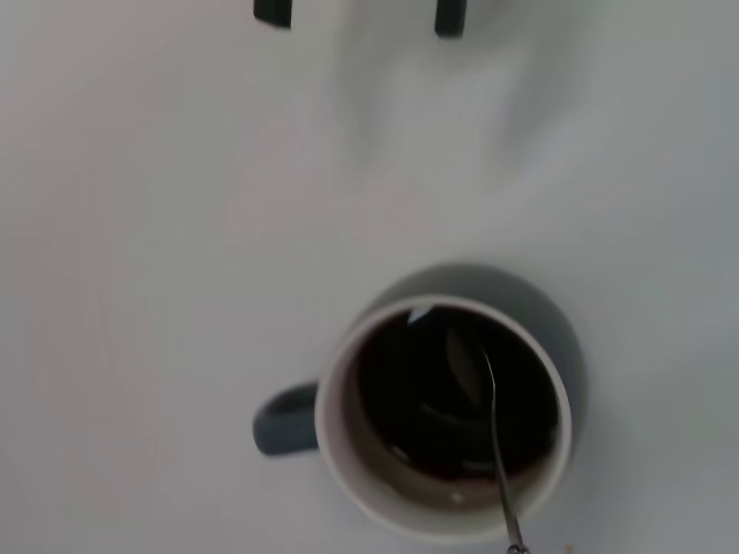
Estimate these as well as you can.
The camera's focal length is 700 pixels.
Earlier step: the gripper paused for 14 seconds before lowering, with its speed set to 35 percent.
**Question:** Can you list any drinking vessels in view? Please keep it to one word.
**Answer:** Mug

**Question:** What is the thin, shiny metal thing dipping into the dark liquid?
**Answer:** A metal spoon

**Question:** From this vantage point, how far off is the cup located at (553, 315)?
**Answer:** Approximately 28.4 cm

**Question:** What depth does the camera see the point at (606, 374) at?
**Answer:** Approximately 28.3 cm

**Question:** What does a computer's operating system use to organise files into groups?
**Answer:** Folders, also called directories

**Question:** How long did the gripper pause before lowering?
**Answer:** 14 seconds

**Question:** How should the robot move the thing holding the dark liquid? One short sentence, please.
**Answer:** Keep it upright and move it slowly so the liquid doesn't spill.

